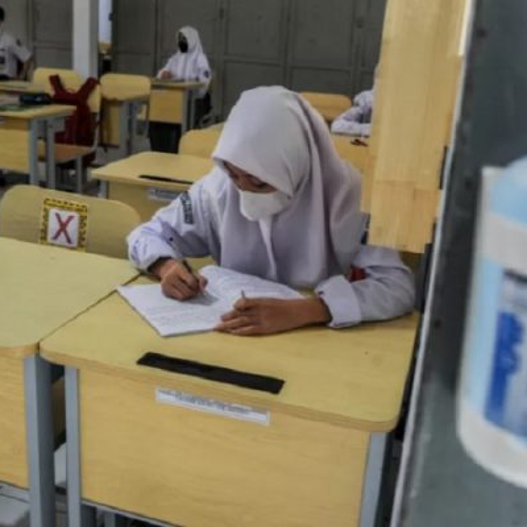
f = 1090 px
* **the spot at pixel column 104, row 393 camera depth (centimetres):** 177.2
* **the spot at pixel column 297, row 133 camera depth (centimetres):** 200.7
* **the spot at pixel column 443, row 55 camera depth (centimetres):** 121.0
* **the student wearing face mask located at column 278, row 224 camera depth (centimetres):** 210.4
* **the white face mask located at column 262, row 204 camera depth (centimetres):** 205.9
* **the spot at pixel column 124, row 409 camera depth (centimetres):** 176.6
